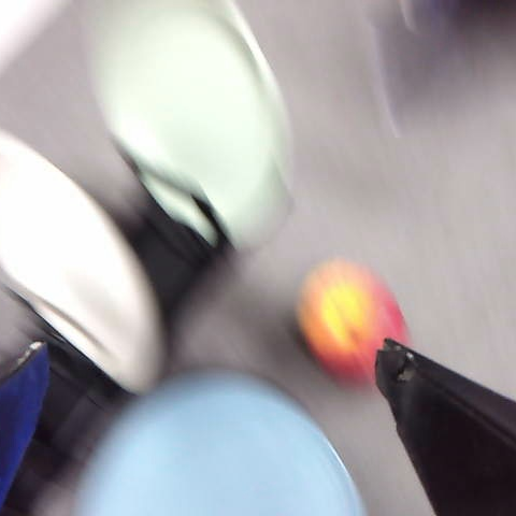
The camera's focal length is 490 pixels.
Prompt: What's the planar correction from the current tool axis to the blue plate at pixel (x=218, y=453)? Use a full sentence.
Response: You point straight at the blue plate at pixel (x=218, y=453) after moving 0.2 centimetres right and 20.2 centimetres down.

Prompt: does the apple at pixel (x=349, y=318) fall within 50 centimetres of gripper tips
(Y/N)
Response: Y.

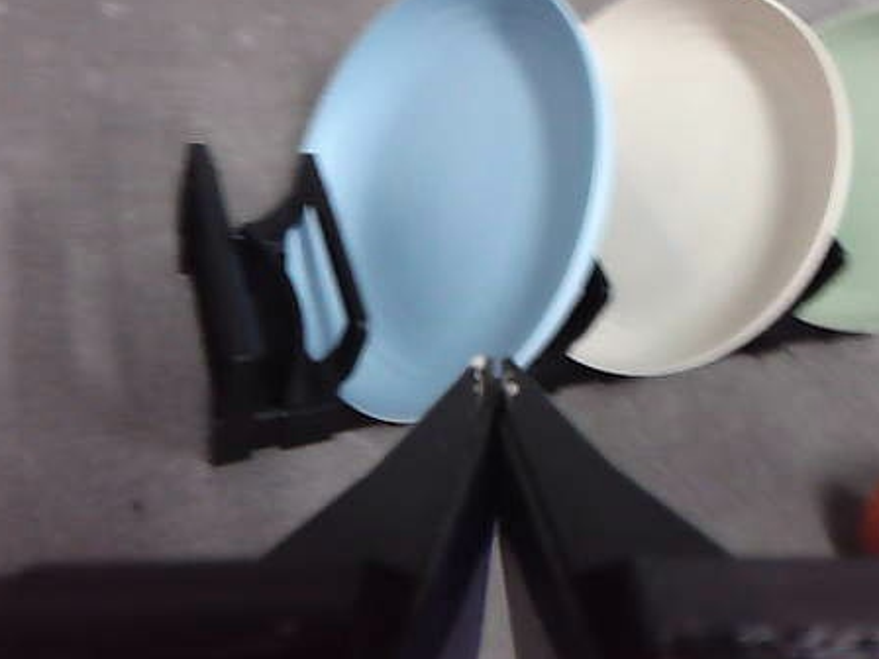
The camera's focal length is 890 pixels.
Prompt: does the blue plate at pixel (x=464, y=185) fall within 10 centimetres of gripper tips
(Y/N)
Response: N.

